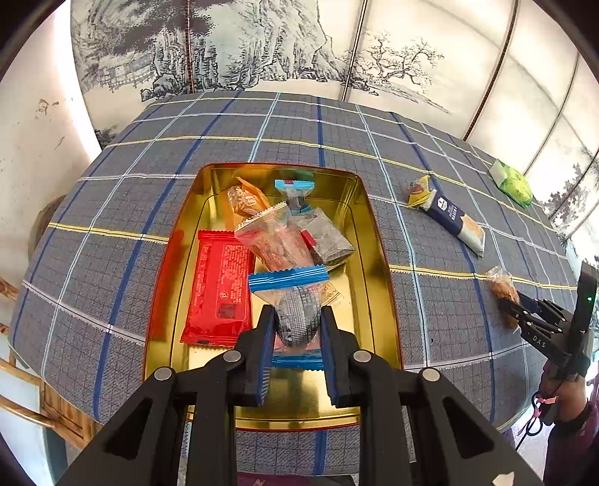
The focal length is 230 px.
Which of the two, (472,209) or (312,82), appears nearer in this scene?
(472,209)

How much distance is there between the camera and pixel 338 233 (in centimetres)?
21.6

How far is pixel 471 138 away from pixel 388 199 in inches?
28.49

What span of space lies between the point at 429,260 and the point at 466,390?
6.36 inches

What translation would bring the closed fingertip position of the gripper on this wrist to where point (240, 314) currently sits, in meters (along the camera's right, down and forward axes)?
(-0.046, 0.014, 0.047)

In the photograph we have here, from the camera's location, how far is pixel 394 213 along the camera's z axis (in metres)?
0.284

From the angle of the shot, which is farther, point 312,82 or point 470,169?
point 312,82

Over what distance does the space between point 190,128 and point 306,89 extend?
423 millimetres

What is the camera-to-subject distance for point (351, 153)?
35.3 centimetres

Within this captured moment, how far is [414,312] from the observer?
210mm

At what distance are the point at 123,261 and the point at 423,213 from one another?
0.391m

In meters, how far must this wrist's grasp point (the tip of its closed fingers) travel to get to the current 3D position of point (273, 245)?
0.076

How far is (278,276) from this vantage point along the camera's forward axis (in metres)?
0.112

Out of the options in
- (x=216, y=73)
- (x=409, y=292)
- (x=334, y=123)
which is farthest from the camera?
(x=216, y=73)

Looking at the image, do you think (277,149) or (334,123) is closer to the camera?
(277,149)

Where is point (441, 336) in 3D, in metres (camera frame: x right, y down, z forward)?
(0.151, 0.086, 0.197)

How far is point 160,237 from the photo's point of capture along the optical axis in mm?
223

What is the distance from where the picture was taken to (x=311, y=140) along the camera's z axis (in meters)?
0.360

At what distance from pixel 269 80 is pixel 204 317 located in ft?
2.295

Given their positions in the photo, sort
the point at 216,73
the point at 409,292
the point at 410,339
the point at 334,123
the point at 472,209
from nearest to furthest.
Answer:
the point at 410,339
the point at 409,292
the point at 472,209
the point at 334,123
the point at 216,73

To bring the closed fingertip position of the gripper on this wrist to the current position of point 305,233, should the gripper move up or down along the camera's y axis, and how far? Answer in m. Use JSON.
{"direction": "up", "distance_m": 0.054}

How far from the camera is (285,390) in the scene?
0.529ft

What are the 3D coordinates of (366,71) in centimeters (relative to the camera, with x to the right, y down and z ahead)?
(21.0, -56.4, 52.0)

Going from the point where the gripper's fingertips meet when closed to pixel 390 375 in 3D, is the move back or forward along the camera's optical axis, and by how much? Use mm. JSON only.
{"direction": "back", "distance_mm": 66}

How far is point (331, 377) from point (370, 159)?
0.364 meters

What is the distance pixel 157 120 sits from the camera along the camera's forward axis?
0.383 meters

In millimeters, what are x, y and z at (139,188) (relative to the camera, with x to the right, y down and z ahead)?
(-225, -93, 260)
